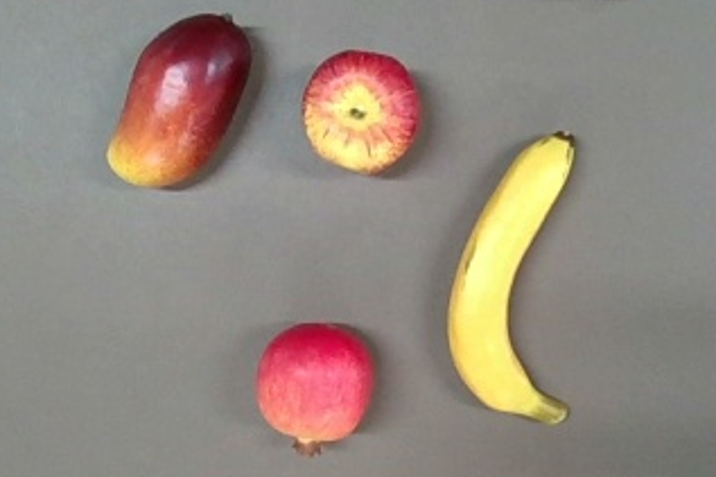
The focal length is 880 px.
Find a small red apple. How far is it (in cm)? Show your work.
Pixel: (360, 102)
Endpoints: (334, 163), (387, 58)
Apparent size = √((387 - 334)² + (163 - 58)²) = 118 px
Actual size ≈ 7.0 cm
Depth = focal length · actual size / apparent size = 880 · 7.0 / 118 = 52.2 cm
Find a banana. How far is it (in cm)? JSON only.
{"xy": [504, 229], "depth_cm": 55.5}
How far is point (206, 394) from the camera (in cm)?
62.7
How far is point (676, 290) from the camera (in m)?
0.59
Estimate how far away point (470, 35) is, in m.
0.57
